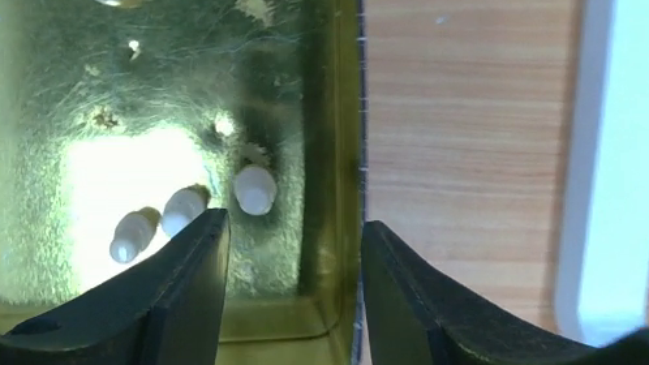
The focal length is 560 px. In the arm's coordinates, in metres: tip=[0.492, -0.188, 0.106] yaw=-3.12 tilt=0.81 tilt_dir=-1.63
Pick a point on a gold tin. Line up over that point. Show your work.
Gold tin: at (11, 110)
Where the gripper would land: (279, 188)
Error right in the picture ≈ -0.104 m
Error up in the picture ≈ 0.030 m
Picture right, in the arm's axes = (cos(yaw), sin(yaw)) = (cos(-3.12), sin(-3.12)) = (-1.000, -0.022)
Picture up, in the arm's axes = (-sin(yaw), cos(yaw)) = (0.022, -1.000)
Move = error right * picture right + error up * picture up = -0.104 * (-1.000, -0.022) + 0.030 * (0.022, -1.000) = (0.105, -0.028) m
Target = tip + move = (0.492, -0.188) + (0.105, -0.028) = (0.597, -0.216) m
Distance to move = sqrt(0.105^2 + (-0.028)^2) = 0.109 m
Lined up before the move (within 0.02 m)? 0.109 >= 0.02, so no
